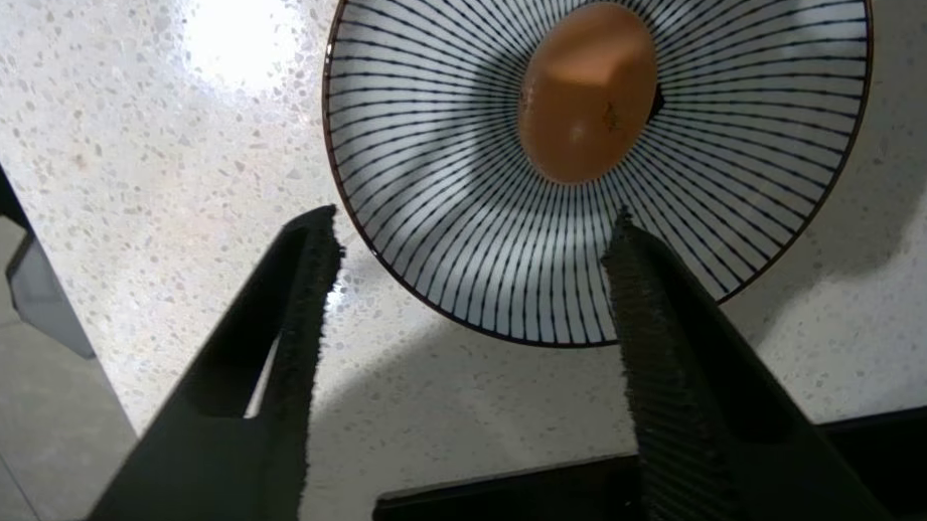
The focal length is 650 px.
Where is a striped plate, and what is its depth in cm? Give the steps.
Position in the image: (418, 106)
Opposite edges: (324, 126), (859, 126)
Span in pixels = 859 − 324 = 535 px
Real span ≈ 18.7 cm
Depth = focal length × real span ÷ span in pixels = 650 × 18.7 ÷ 535 = 22.7 cm
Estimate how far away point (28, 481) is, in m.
1.34
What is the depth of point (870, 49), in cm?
21.3
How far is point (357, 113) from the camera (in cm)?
23.7
